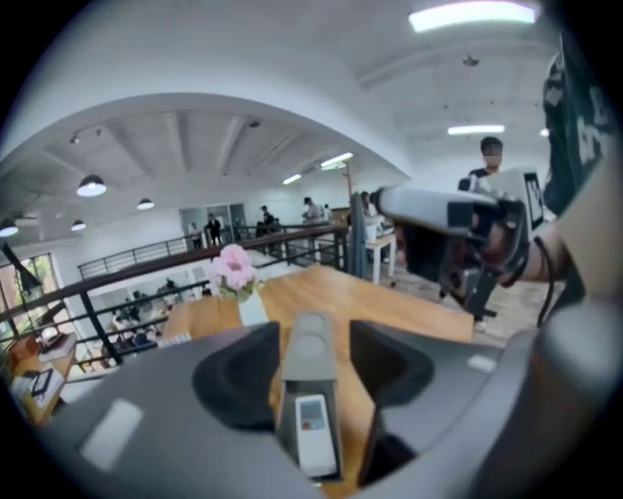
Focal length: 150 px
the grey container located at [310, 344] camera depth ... 35 centimeters.
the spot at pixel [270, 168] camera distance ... 475 centimeters.
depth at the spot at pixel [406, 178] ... 356 centimeters.
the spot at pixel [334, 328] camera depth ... 49 centimeters.
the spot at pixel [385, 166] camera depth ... 264 centimeters.
